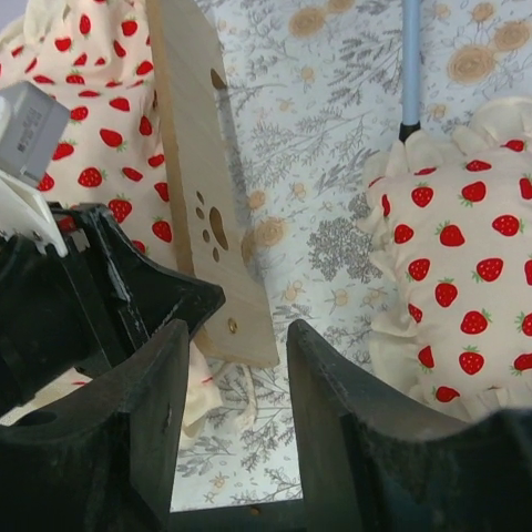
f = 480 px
Under 0.1 m from my fingertips to the pillow near [494, 337]? True or false?
Answer:
false
Along the gripper's pointing direction, how far is the fingertip plane from the paw-cut end board near [236, 337], in meters?
Answer:
approximately 0.109 m
